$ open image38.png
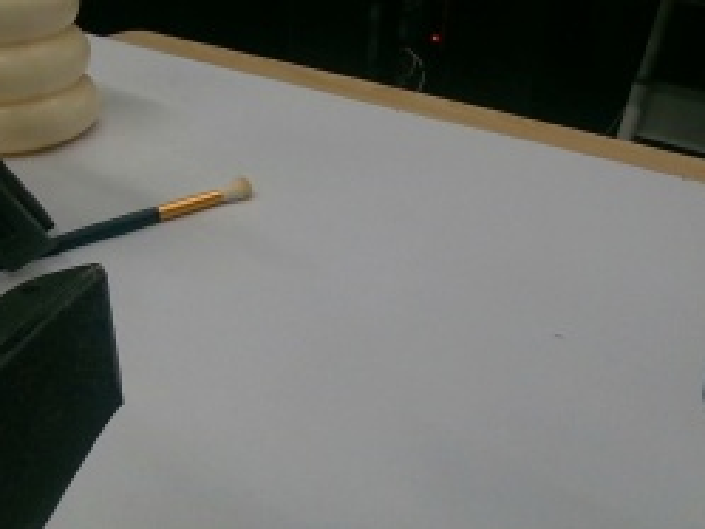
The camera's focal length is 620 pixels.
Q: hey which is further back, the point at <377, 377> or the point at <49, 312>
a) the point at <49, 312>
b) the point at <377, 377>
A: b) the point at <377, 377>
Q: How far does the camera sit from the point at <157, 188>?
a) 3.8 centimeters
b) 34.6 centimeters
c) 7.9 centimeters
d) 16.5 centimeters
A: b) 34.6 centimeters
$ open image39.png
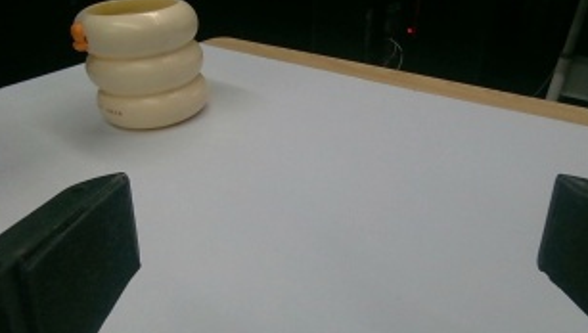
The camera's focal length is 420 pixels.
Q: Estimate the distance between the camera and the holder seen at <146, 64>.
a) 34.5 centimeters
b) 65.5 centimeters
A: a) 34.5 centimeters
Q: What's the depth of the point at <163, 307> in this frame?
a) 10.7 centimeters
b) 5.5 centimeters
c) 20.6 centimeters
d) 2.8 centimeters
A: c) 20.6 centimeters
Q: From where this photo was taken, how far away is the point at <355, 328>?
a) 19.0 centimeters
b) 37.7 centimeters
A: a) 19.0 centimeters
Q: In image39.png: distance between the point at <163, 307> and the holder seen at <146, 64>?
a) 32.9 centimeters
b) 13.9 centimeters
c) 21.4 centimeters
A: c) 21.4 centimeters
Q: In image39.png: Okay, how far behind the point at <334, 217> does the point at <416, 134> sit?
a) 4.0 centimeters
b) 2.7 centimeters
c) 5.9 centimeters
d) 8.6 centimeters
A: d) 8.6 centimeters
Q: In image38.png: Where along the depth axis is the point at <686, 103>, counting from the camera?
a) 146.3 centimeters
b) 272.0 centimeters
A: a) 146.3 centimeters
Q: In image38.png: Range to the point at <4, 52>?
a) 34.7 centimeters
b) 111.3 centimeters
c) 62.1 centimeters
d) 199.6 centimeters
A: a) 34.7 centimeters
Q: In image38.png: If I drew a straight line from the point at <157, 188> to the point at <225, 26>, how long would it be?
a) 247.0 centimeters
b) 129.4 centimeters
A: b) 129.4 centimeters
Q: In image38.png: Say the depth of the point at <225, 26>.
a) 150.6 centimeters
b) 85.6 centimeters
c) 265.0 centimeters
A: a) 150.6 centimeters
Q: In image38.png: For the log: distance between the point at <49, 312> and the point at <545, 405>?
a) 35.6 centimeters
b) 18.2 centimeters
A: b) 18.2 centimeters
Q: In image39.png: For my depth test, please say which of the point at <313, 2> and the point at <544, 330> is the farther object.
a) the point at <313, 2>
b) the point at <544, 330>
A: a) the point at <313, 2>
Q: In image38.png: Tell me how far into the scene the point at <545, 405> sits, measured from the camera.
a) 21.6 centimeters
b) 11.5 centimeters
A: a) 21.6 centimeters
